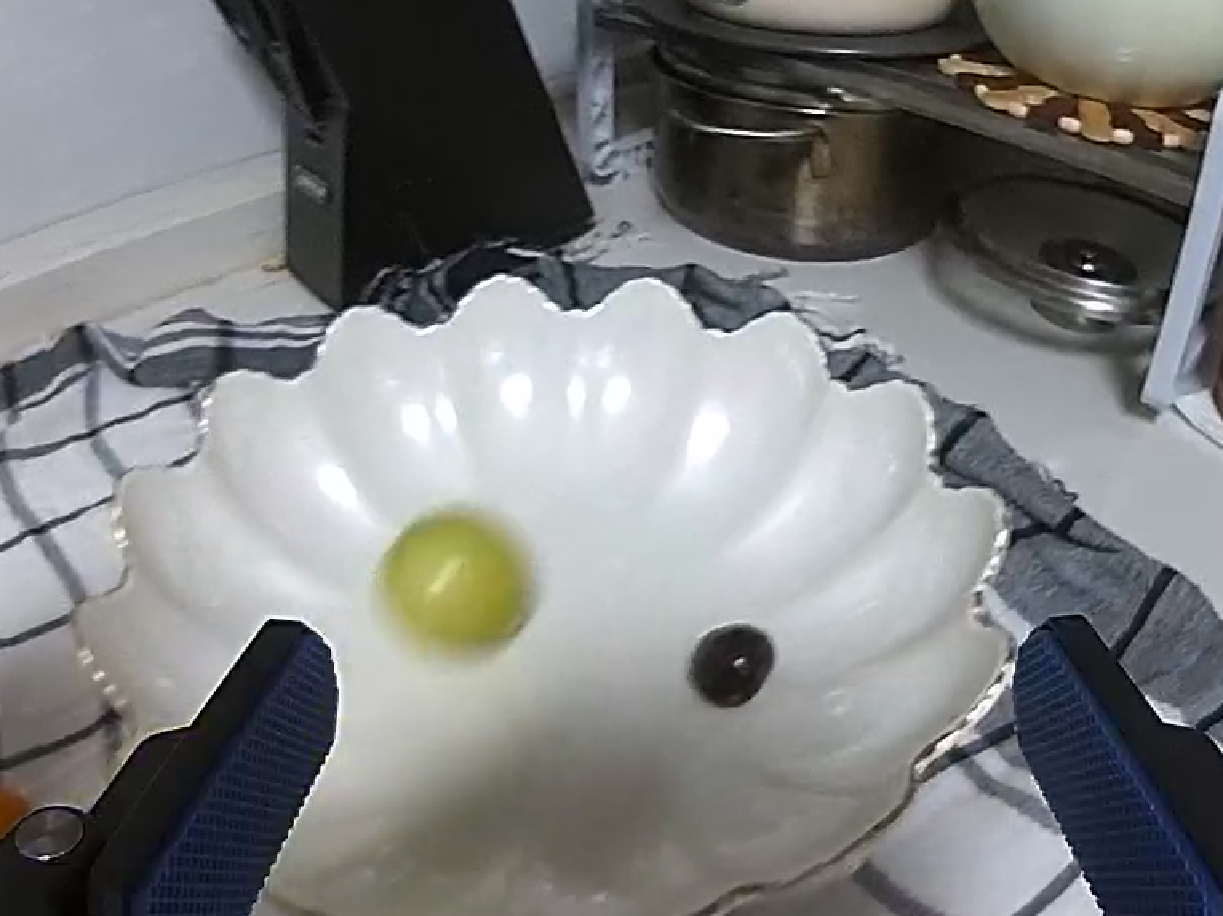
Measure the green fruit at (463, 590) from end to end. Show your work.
Physical size: about 5.0 cm
Edges: (419, 520), (498, 646)
Size in the image = sqrt((498 - 419)^2 + (646 - 520)^2) = 149 px
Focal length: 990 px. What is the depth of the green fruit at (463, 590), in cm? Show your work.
Depth = focal length * physical size / size in the image = 990 * 5.0 / 149 = 33.2 cm
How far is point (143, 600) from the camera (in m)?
0.27
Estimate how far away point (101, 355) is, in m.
0.47
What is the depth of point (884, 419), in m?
0.35
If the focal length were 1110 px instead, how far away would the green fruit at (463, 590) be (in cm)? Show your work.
Depth = focal length * physical size / size in the image = 1110 * 5.0 / 149 = 37.2 cm
